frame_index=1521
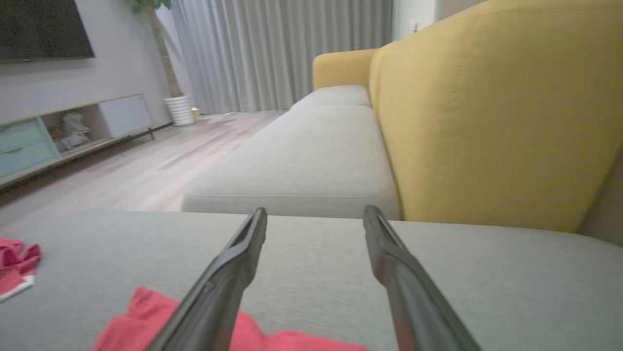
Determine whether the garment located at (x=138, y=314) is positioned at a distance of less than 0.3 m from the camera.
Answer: yes
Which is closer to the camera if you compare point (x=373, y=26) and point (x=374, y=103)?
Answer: I'd say point (x=374, y=103).
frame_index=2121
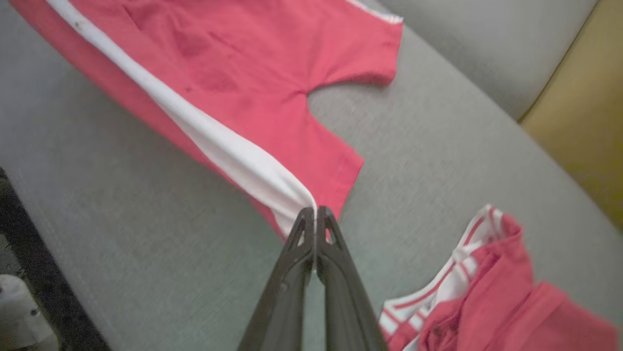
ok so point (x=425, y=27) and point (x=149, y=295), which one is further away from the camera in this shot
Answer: My answer is point (x=425, y=27).
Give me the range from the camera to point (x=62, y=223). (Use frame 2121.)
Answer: That's 0.188 m.
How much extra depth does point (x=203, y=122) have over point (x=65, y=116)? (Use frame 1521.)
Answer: by 1.345 m
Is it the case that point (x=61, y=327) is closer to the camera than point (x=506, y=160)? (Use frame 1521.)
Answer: yes
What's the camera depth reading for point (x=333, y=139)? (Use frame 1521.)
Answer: Estimated at 0.794 m.
